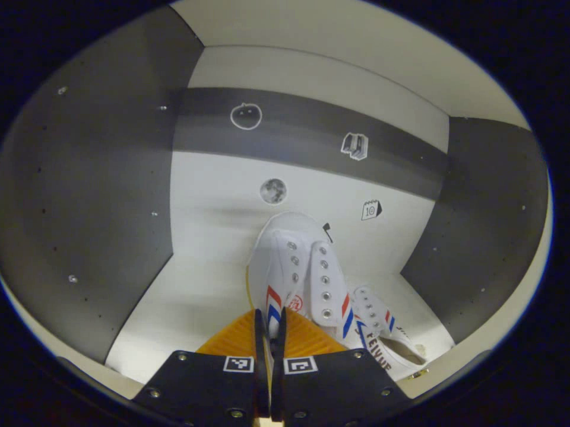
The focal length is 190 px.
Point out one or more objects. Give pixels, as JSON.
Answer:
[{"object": "shelf", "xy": [187, 308]}, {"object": "shoe cabinet", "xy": [306, 178]}]

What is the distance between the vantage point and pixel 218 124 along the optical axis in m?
0.207

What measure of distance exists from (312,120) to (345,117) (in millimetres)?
49

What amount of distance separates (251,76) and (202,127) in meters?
0.104

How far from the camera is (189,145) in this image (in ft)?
0.690

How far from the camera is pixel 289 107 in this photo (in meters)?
0.210

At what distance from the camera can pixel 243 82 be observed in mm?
186

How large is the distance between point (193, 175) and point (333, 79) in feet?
0.827

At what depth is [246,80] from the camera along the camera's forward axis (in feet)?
0.608

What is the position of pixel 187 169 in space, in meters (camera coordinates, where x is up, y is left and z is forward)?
(0.067, 0.129, 0.223)

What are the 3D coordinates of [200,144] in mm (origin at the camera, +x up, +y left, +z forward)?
(103, 108, 213)

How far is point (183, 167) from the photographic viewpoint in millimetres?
221

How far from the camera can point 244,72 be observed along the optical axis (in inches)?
7.04

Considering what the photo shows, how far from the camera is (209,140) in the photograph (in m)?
0.213
